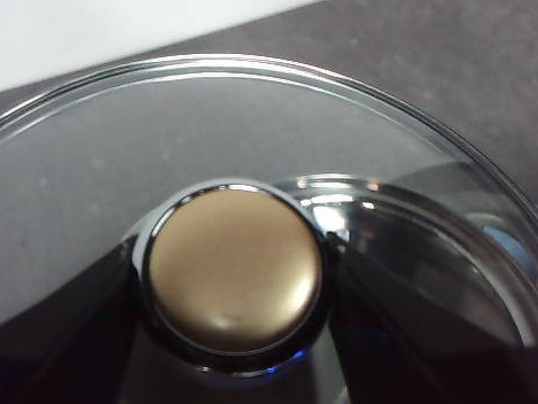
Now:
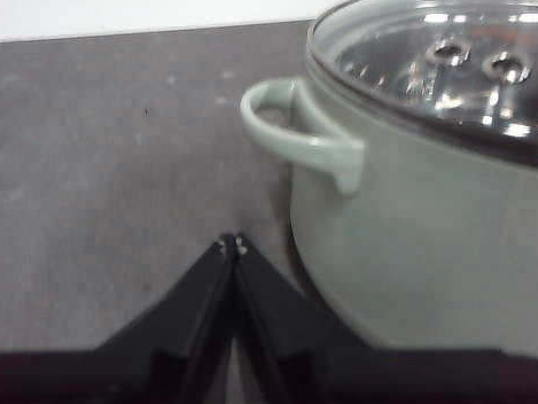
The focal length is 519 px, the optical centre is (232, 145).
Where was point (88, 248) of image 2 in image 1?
out of view
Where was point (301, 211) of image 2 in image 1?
out of view
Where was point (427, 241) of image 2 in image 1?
out of view
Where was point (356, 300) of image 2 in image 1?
out of view
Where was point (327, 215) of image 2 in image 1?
out of view
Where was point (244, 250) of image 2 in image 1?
on the gripper
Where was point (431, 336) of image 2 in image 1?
out of view
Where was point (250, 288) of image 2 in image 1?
on the gripper
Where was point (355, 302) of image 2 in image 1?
out of view
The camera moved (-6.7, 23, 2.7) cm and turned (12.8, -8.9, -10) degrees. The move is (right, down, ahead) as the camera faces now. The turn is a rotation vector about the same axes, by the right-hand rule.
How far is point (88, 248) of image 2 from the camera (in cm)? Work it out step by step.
In image 1: out of view, so can't triangulate
Estimated depth: about 34.0 cm
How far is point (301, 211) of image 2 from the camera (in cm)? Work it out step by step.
In image 1: out of view, so can't triangulate
Estimated depth: about 27.4 cm
